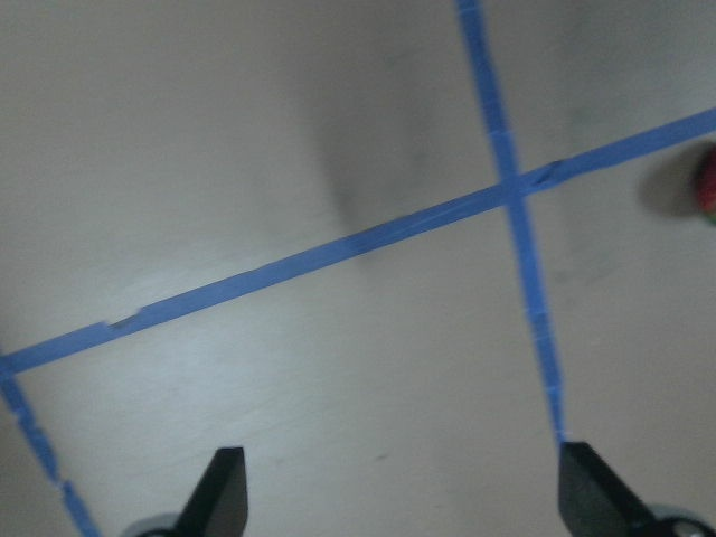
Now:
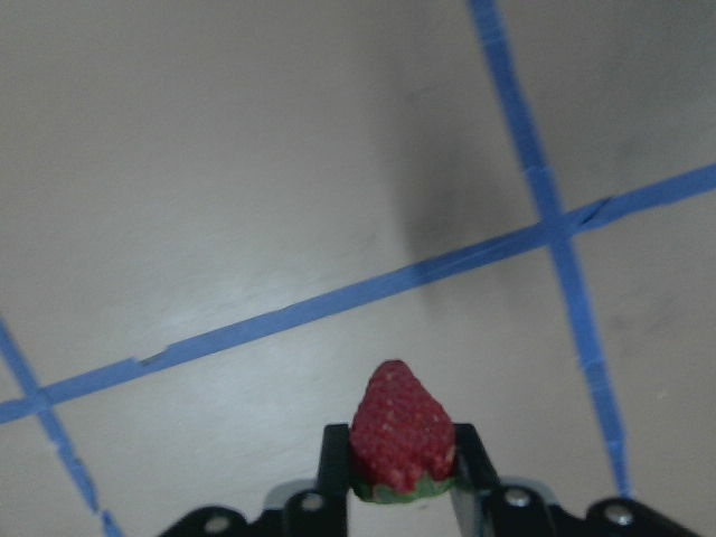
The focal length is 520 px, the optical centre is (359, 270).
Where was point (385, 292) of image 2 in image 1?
[356, 251]
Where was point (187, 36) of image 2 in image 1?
out of view
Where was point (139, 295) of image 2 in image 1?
[109, 257]
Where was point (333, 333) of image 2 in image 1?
[307, 292]
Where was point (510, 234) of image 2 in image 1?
[471, 195]
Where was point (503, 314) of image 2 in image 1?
[465, 270]
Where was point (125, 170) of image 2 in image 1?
[96, 128]
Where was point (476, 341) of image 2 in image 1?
[439, 296]
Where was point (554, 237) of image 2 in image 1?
[510, 197]
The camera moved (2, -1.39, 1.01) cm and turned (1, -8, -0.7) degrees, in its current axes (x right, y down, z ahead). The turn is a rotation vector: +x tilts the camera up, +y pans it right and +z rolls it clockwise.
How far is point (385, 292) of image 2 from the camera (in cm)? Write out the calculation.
In image 1: (356, 251)
Lens distortion: small
With the camera's turn undone = (356, 251) rotated by (-1, 8, 0.7) degrees = (429, 260)
Parallax in x = 429 - 385 = 44 px
Pixels from centre = 429 - 359 = 70 px
Depth = (focal length × move right - pixels from centre × move ahead) / parallax = (520 × 2 - 70 × 1.01) / 44 = (1040 - 70.7) / 44 = 969.3 / 44 = 22.0 cm
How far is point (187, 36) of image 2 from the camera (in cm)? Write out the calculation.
In image 1: out of view, so can't triangulate
Depth ≈ 19.7 cm
